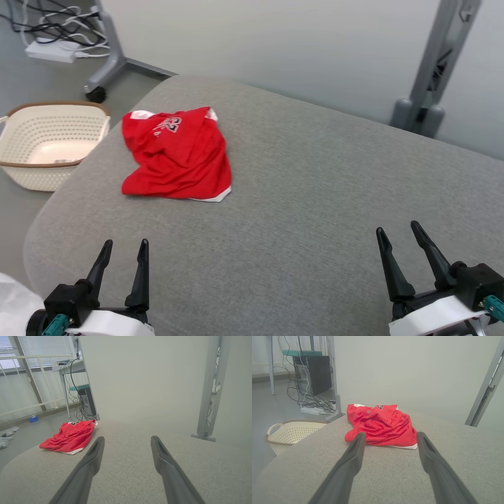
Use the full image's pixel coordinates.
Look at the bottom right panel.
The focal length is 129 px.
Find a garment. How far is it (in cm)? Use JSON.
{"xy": [382, 425], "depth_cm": 32.4}
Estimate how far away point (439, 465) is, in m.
0.072
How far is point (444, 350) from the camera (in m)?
0.657
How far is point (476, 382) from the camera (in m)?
0.665
